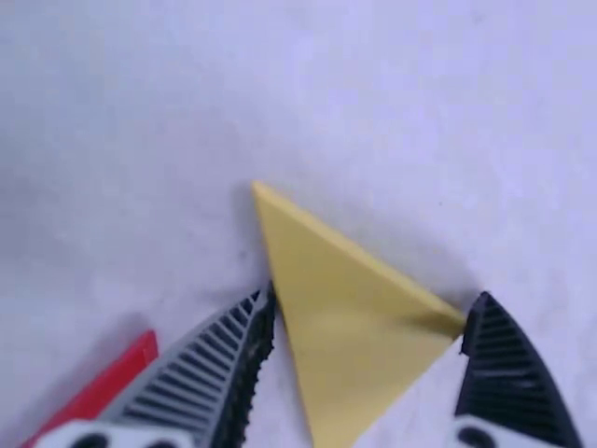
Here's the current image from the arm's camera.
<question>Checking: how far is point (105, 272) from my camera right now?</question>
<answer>113 millimeters.</answer>
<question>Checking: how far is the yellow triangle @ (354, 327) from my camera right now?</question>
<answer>116 millimeters.</answer>
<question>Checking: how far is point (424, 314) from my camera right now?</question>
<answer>112 millimeters.</answer>
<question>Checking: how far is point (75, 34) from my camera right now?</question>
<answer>90 millimeters.</answer>
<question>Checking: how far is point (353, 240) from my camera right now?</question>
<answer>108 millimeters.</answer>
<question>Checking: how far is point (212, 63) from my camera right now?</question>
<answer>92 millimeters.</answer>
